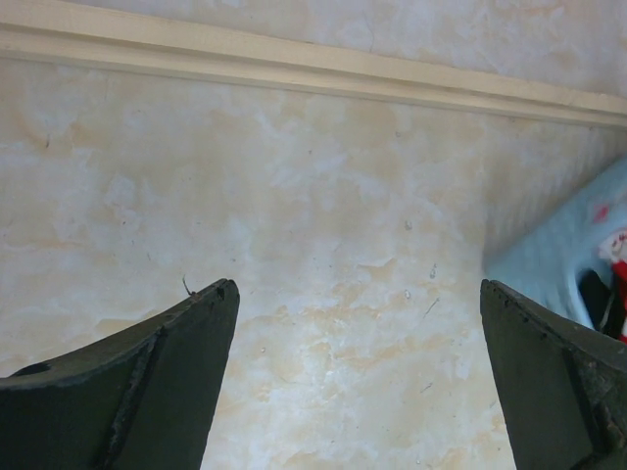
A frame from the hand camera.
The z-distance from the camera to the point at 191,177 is 25 centimetres.
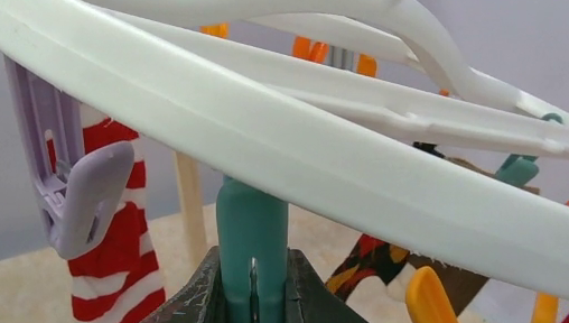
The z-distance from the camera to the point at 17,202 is 75 centimetres.
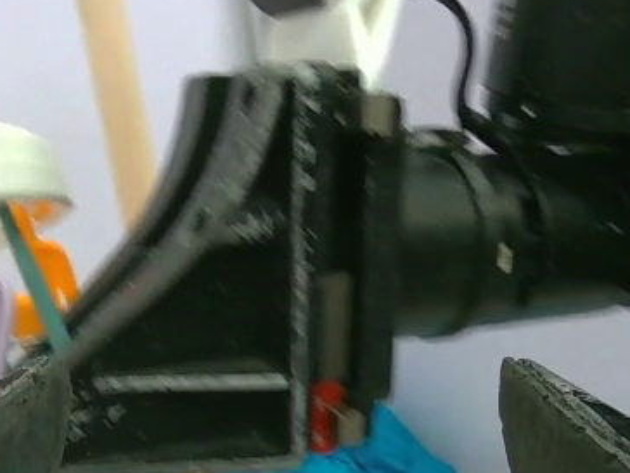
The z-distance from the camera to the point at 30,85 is 65 centimetres.
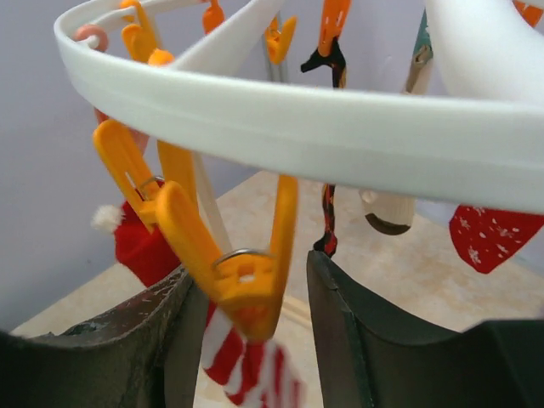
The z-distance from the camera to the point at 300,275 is 61 centimetres.
